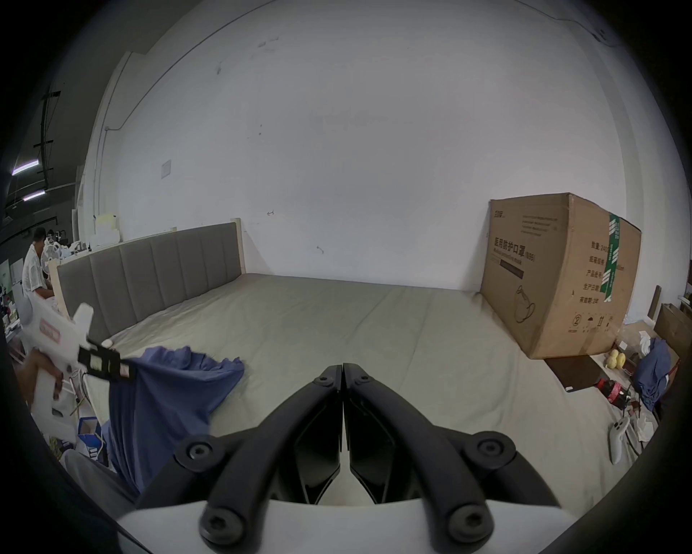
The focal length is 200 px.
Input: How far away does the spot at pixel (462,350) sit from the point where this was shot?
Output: 529 mm
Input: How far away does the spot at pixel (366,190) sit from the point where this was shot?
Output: 1017 mm
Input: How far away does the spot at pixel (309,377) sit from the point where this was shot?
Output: 454 mm
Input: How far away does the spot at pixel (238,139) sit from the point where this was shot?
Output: 1092 mm
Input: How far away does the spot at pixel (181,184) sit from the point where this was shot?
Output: 1325 mm
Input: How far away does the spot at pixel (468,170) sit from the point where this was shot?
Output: 836 mm
